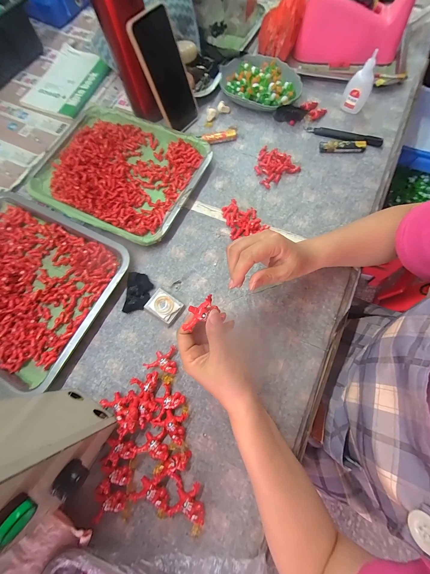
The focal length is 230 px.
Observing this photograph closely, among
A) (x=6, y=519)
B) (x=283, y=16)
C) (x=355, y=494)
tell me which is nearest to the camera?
(x=6, y=519)

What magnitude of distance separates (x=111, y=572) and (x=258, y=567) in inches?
6.39

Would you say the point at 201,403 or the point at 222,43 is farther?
the point at 222,43

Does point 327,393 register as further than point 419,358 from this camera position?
Yes

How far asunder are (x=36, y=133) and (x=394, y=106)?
73.6cm

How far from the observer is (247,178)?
43.4cm

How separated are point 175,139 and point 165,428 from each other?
1.636 ft

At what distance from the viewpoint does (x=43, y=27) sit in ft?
1.934

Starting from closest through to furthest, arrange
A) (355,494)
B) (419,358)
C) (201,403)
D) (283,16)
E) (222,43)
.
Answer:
(419,358) < (201,403) < (355,494) < (283,16) < (222,43)

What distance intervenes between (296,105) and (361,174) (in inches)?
7.53

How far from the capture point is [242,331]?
349mm

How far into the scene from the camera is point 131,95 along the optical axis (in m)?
0.454

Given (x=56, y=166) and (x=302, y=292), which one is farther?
(x=56, y=166)

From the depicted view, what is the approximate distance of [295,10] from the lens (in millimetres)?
428

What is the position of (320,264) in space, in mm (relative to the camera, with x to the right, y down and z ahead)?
(141, -30, 309)

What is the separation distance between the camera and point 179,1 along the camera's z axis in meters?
0.449

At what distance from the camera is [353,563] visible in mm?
227

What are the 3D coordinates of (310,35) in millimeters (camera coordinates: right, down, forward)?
(197, -519, 479)

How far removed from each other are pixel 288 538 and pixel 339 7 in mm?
810

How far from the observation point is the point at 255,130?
0.464 m

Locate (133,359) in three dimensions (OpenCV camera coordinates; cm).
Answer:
(-12.3, 10.9, 34.6)

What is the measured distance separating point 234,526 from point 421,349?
0.291 metres

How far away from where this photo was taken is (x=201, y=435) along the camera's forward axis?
12.19 inches
